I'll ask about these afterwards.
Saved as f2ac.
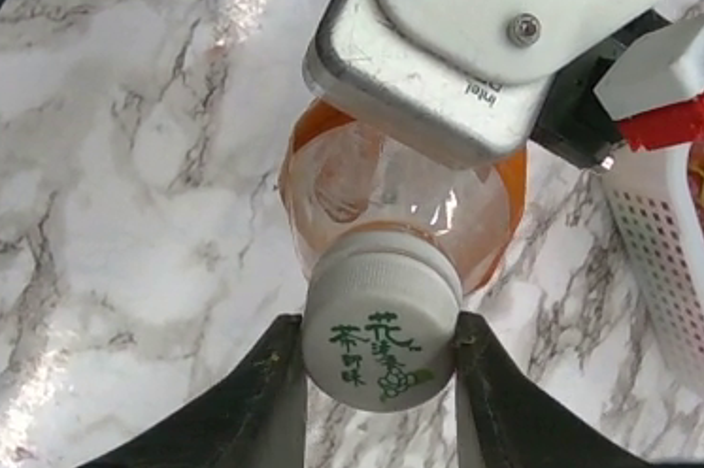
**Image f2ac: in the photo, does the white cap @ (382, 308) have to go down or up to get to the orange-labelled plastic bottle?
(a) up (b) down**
(a) up

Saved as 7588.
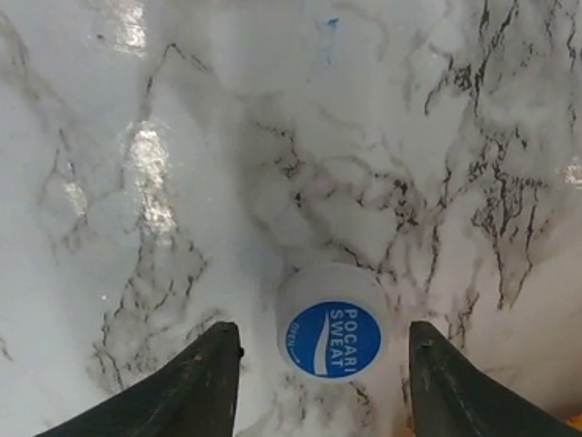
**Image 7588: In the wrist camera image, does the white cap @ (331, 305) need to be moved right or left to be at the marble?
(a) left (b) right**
(b) right

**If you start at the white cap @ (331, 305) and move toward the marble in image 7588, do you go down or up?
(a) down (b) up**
(b) up

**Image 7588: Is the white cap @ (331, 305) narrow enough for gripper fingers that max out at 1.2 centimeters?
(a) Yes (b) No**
(b) No

